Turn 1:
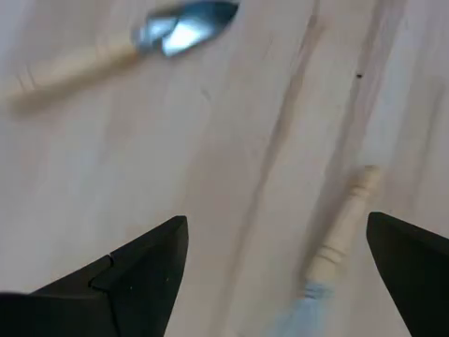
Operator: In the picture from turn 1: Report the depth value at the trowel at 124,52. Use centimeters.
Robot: 21.9 centimeters
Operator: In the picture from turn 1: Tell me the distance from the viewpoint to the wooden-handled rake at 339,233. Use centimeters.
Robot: 20.0 centimeters
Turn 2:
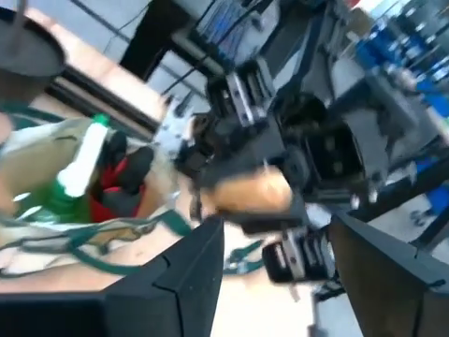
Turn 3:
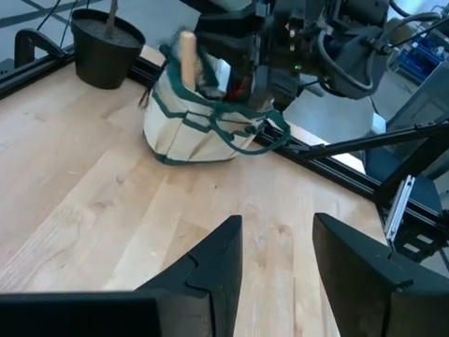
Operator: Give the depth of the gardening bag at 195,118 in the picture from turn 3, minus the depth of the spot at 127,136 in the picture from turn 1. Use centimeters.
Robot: 21.4 centimeters
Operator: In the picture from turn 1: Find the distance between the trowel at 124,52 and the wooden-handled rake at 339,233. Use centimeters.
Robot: 19.6 centimeters
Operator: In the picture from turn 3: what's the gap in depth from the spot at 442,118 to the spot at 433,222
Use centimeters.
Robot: 15.9 centimeters
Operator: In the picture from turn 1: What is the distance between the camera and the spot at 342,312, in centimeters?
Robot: 20.9 centimeters
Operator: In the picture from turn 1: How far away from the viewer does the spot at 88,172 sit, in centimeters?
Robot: 20.8 centimeters
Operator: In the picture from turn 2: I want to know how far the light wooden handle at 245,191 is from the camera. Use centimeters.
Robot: 17.8 centimeters
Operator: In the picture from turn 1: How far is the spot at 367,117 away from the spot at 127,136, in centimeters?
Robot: 17.8 centimeters
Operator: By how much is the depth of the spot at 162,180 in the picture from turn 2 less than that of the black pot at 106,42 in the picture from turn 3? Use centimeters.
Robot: 13.7 centimeters
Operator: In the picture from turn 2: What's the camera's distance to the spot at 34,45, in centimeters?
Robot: 43.6 centimeters
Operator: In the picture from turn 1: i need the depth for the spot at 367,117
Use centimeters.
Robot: 22.7 centimeters
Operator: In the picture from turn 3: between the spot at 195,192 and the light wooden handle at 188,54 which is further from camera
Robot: the spot at 195,192
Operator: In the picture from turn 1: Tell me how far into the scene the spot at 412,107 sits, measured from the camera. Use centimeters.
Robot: 23.0 centimeters
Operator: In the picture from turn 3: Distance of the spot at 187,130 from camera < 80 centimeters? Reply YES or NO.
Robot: YES
